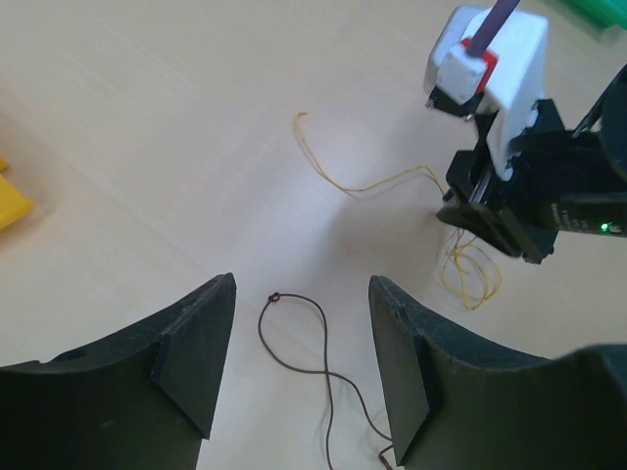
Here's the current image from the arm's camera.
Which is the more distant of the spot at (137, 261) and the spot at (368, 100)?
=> The spot at (368, 100).
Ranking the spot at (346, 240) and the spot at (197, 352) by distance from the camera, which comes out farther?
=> The spot at (346, 240).
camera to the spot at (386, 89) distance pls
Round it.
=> Around 37 centimeters.
